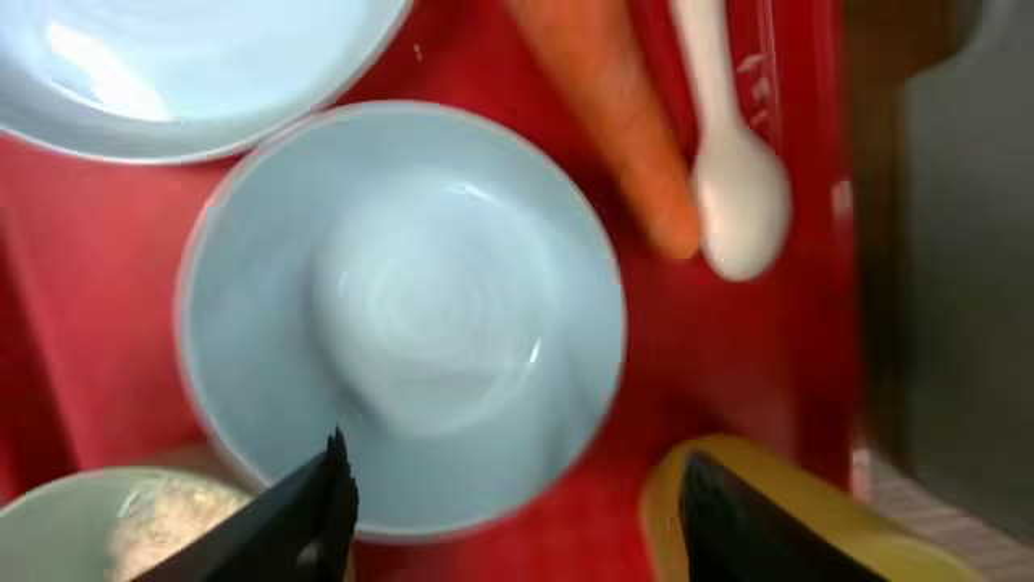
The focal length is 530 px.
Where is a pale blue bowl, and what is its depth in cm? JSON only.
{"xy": [406, 316], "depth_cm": 18.5}
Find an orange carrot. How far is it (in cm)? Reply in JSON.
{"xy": [606, 113], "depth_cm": 15.9}
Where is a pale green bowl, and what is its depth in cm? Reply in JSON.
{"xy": [147, 526], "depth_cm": 18.8}
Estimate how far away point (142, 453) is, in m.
0.191
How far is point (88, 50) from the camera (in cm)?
16.6
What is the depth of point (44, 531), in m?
0.161
